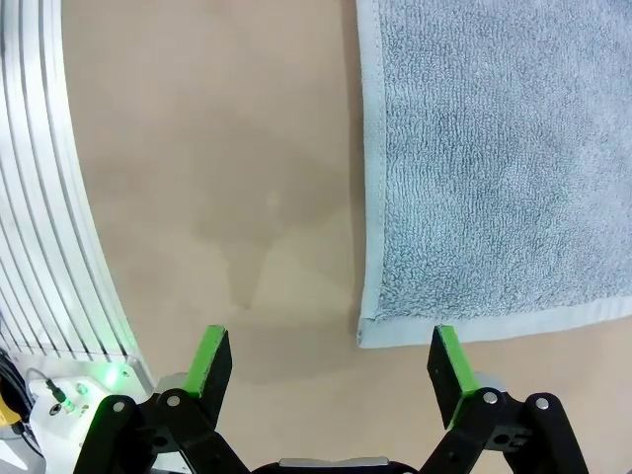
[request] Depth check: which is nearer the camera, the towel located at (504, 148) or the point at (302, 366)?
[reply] Weighing the towel located at (504, 148) against the point at (302, 366) for camera distance, the nearer is the towel located at (504, 148).
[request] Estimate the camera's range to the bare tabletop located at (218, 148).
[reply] From the lens, the bare tabletop located at (218, 148) is about 12.9 centimeters away.
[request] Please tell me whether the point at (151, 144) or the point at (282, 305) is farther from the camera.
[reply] Seen from the camera, of the point at (151, 144) and the point at (282, 305) the further one is the point at (282, 305).
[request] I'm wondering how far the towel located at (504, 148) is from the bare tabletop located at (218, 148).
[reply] The distance of the bare tabletop located at (218, 148) from the towel located at (504, 148) is about 11.2 centimeters.
